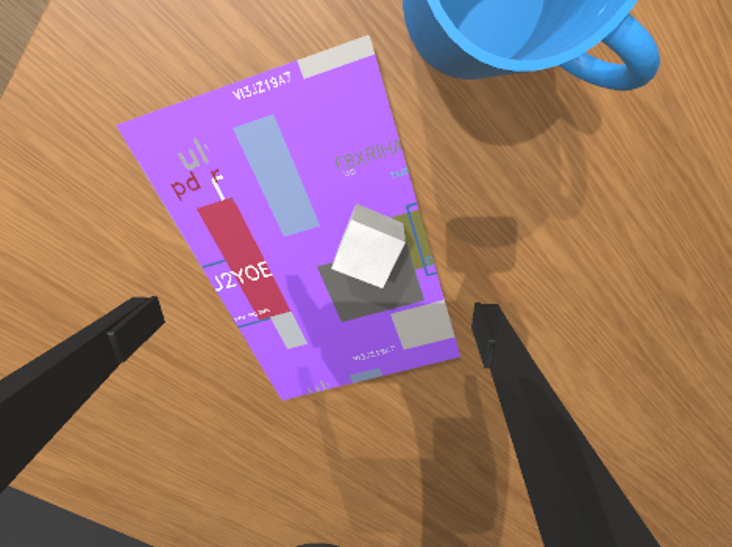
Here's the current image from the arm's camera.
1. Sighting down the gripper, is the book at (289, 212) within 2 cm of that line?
no
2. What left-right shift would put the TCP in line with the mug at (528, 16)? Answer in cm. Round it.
9 cm right
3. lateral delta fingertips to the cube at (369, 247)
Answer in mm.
13 mm right
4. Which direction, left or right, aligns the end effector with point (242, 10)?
left
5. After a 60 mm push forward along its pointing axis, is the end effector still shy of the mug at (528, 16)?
yes
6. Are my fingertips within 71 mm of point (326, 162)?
no
